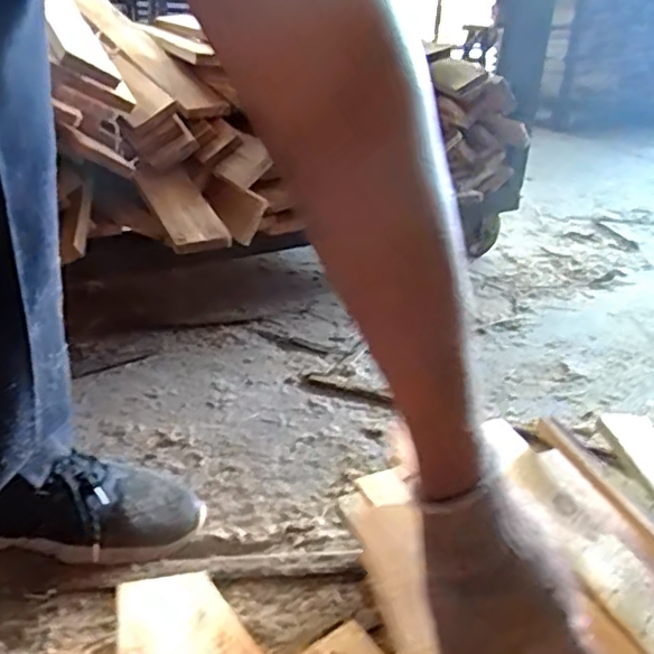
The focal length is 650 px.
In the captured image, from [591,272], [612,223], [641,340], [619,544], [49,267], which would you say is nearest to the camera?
[49,267]

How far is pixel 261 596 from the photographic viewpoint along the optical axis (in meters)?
0.578

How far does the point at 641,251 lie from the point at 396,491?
1.266 m

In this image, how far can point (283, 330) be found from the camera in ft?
3.389

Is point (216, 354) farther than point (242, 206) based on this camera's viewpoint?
Yes

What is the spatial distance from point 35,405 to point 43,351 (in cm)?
4.4

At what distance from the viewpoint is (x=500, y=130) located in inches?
50.72

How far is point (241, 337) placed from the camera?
1002 mm

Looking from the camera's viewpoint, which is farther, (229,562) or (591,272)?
(591,272)

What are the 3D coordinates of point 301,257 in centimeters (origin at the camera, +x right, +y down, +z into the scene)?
(-4.7, -13.5, 126.3)

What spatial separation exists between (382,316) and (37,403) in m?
0.298

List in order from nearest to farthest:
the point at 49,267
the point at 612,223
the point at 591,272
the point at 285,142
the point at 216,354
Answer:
the point at 285,142 → the point at 49,267 → the point at 216,354 → the point at 591,272 → the point at 612,223

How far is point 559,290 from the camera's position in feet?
4.158

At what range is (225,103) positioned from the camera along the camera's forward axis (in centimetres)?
87.7

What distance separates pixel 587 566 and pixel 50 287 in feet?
1.598

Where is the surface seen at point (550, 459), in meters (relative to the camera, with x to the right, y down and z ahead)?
(0.230, 0.137, 0.657)

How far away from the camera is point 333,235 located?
0.322 meters

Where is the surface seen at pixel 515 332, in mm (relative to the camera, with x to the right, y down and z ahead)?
(326, 9, 1105)

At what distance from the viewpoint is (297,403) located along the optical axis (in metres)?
0.847

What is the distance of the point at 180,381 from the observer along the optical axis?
34.54 inches

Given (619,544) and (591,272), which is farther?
(591,272)

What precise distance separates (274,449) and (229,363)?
0.678 feet

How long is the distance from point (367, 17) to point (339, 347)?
30.18 inches
